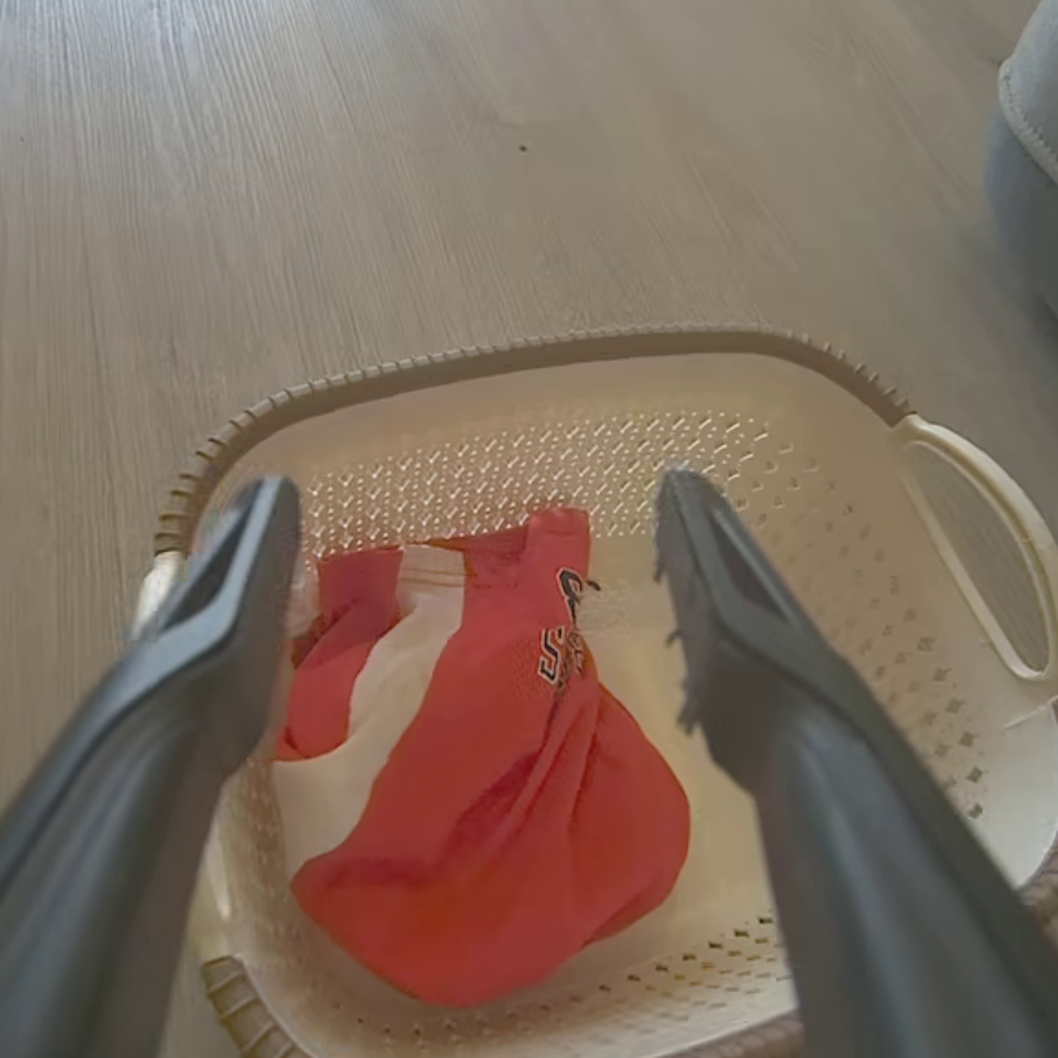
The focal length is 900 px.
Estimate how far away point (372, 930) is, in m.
0.312
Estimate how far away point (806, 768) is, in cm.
7.3
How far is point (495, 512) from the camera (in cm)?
42.6
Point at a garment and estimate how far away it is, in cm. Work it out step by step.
Pixel: (483, 803)
Opposite edges: (385, 551), (538, 979)
Apparent size = √((538 - 385)² + (979 - 551)²) = 455 px
True size ≈ 17.7 cm
Depth = focal length × true size / apparent size = 900 × 17.7 / 455 = 35.0 cm
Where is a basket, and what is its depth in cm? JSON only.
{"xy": [433, 444], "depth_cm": 37.2}
